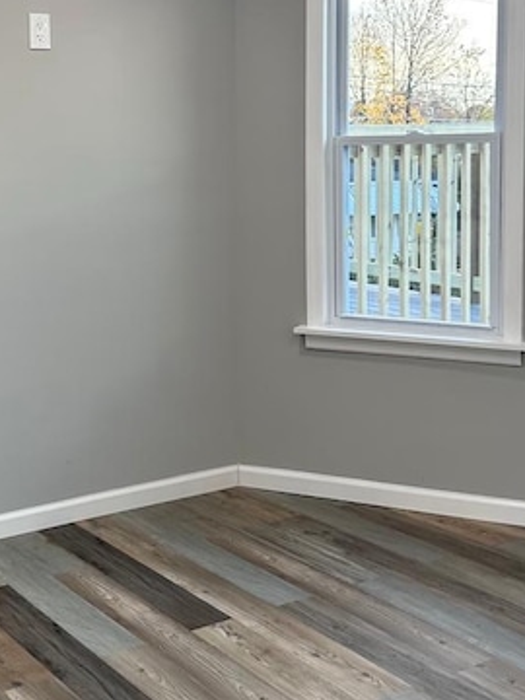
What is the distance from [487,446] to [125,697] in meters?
1.69

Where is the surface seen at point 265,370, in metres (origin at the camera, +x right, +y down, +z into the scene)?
(0.01, 0.07, 4.43)

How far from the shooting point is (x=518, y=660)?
3.16m

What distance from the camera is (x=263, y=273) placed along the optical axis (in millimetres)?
4358

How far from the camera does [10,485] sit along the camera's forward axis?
3992 millimetres

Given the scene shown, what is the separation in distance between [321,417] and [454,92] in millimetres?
1254

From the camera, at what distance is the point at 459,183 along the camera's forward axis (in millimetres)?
3996

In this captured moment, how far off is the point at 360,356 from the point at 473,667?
137 cm

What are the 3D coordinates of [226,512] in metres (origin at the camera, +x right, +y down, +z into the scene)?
(-0.13, 0.58, 4.27)

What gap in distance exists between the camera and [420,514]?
13.8 ft

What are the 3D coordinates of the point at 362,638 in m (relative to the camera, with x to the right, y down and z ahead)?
(0.26, 0.77, 3.27)

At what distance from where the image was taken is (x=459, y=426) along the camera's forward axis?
4.12 metres

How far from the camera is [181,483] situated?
4395 mm

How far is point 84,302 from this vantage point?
4059 mm

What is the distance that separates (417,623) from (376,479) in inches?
38.7

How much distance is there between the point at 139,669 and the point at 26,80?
1920mm

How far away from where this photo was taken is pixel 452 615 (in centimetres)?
341

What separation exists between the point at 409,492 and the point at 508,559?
0.52m
